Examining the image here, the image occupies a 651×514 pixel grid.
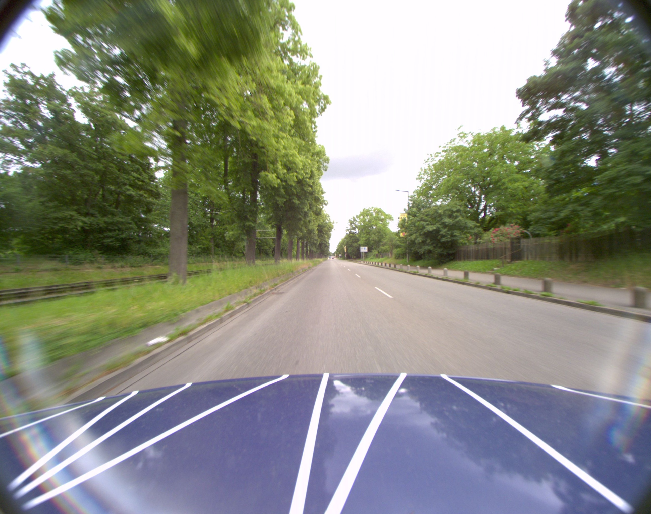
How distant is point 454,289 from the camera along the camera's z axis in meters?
11.4

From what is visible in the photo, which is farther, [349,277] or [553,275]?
[349,277]

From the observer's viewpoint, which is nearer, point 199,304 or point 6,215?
point 199,304

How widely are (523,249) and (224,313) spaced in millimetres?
19007

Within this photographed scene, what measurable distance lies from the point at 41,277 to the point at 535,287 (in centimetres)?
2741

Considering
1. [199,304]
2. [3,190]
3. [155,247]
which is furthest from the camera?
[155,247]

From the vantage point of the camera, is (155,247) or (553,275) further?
(155,247)

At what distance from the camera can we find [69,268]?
1625cm

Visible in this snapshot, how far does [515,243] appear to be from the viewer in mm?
16397

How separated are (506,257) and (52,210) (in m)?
34.0

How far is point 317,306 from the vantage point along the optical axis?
7.83 metres

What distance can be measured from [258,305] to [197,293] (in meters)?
2.07

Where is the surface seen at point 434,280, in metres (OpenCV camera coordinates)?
(7.31, 1.44, 15.47)

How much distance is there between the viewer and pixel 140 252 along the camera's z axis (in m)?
23.2

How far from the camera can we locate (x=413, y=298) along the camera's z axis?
902 cm

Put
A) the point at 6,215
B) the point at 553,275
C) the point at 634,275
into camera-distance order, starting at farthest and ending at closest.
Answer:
the point at 6,215 > the point at 553,275 > the point at 634,275

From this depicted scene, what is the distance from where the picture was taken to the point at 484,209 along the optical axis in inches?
1186

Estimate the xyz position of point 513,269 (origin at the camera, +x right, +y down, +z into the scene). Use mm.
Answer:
(12170, 660, 14881)

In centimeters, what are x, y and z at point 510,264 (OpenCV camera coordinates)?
(1332, 35, 1654)

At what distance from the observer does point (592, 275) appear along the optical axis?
10231 millimetres

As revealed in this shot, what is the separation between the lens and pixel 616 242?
35.4 feet

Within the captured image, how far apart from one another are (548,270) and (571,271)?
1091mm

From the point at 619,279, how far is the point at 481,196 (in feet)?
68.9
